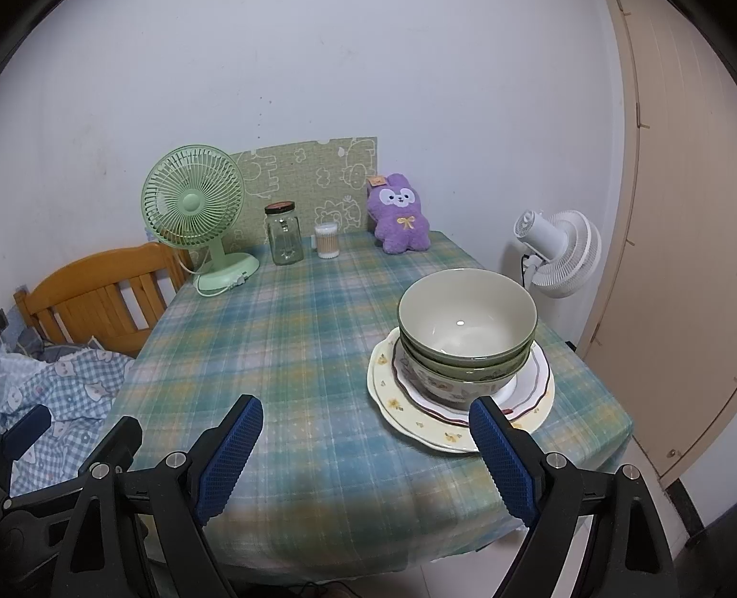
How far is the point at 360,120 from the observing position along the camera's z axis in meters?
0.664

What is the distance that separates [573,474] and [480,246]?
0.941 metres

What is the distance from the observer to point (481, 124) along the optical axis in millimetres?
712

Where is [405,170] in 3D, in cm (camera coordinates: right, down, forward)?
(10.2, -35.6, 75.4)

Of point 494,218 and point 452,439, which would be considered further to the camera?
point 494,218

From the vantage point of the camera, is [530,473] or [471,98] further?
[471,98]

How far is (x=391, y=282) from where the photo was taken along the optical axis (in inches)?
22.67

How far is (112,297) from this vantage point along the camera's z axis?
0.691m

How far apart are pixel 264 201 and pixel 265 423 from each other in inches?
23.91

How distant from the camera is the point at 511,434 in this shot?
0.082 meters

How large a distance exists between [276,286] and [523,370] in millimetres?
479

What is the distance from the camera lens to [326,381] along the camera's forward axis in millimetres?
355

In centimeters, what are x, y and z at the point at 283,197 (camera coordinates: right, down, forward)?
(-22.4, -27.3, 72.8)

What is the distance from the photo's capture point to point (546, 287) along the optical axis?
0.760 m

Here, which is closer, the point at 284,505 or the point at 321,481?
the point at 284,505

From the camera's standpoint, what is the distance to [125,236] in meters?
0.647

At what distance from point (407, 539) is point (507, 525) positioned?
0.144 m
